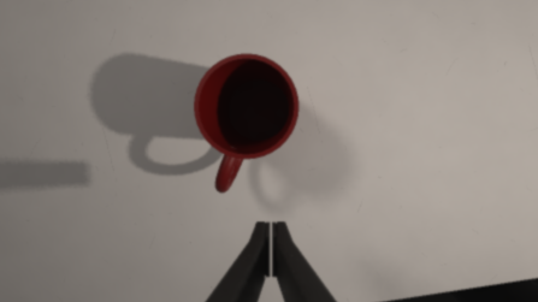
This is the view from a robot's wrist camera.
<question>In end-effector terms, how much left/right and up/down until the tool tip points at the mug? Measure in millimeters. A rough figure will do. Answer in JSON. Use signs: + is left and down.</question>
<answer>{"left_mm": 25, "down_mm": -59}</answer>
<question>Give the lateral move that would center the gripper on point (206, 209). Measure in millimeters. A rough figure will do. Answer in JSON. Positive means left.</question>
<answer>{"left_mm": 65}</answer>
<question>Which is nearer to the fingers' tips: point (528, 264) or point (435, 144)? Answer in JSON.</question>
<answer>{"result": "point (435, 144)"}</answer>
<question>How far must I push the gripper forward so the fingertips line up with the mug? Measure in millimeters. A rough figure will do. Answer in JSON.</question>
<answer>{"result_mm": 141}</answer>
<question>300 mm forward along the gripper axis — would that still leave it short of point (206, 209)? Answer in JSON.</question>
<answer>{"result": false}</answer>
